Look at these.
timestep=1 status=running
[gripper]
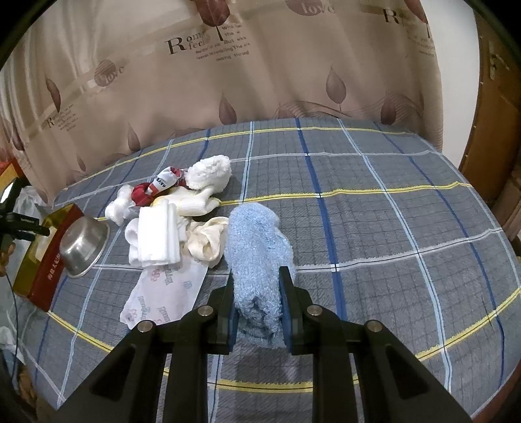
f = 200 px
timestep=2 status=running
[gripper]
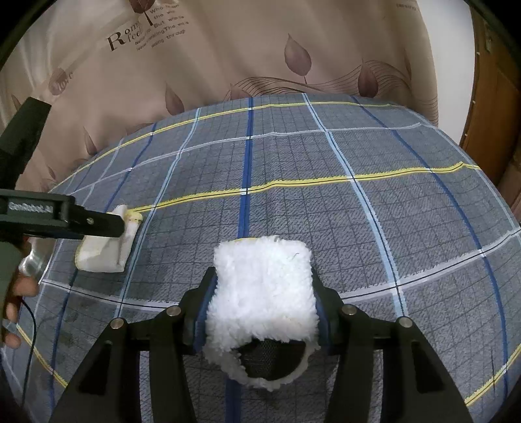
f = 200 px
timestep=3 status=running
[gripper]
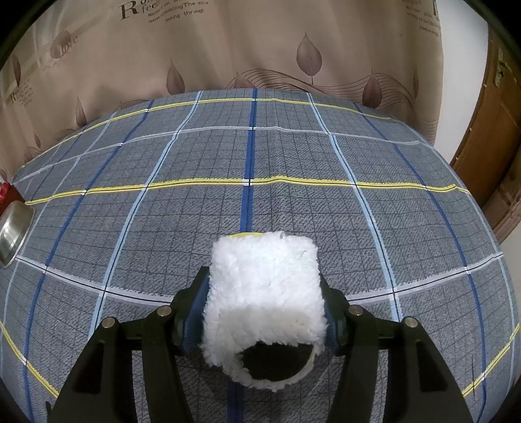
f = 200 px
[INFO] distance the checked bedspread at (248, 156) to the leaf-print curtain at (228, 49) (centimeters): 26.3
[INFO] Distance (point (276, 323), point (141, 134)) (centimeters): 31.7
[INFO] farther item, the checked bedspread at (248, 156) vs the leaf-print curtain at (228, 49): leaf-print curtain
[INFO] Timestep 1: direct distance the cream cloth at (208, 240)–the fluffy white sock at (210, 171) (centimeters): 9.9
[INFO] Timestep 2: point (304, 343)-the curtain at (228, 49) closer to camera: point (304, 343)
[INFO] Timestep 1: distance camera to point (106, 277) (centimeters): 21.0
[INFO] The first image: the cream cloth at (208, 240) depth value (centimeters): 19.6
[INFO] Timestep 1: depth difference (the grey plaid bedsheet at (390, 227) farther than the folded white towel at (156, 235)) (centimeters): 2.9
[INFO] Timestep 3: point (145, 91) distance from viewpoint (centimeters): 31.3
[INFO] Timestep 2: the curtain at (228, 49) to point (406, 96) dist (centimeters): 41.2
